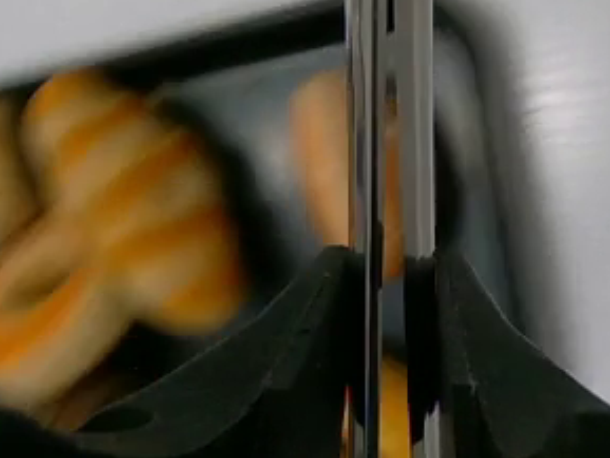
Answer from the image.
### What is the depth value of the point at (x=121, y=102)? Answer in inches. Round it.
14 inches

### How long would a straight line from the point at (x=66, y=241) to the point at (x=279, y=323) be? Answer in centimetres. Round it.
29 centimetres

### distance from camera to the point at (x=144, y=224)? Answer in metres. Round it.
0.35 metres

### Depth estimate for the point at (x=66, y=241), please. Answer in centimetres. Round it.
38 centimetres

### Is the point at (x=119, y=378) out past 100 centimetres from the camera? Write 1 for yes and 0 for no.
0

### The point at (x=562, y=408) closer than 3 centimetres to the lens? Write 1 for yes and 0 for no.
0

